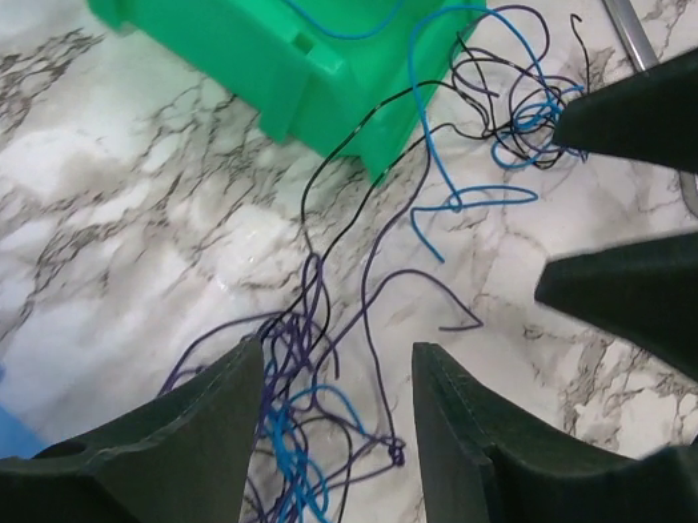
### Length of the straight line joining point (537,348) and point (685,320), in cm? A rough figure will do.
About 17cm

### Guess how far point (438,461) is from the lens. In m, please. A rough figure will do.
About 0.10m

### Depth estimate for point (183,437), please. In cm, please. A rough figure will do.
About 8cm

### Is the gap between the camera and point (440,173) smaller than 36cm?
Yes

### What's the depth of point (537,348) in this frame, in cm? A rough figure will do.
About 28cm

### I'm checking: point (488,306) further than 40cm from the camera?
No

